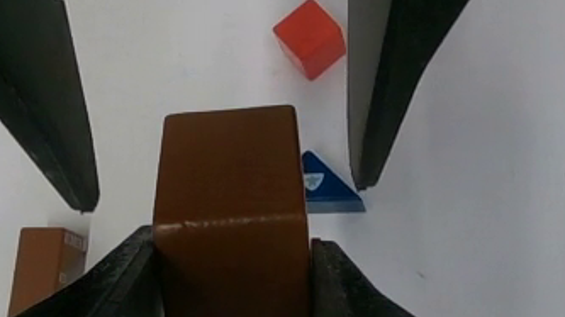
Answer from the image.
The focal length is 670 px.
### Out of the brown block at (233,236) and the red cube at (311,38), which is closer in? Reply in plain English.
Of the brown block at (233,236) and the red cube at (311,38), nearest the camera position is the brown block.

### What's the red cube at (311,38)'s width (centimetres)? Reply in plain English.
To fit around the red cube at (311,38), the fingers should spread 3.2cm.

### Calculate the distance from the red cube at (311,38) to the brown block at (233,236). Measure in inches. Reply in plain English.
Going straight from the red cube at (311,38) to the brown block at (233,236) covers 10.6in.

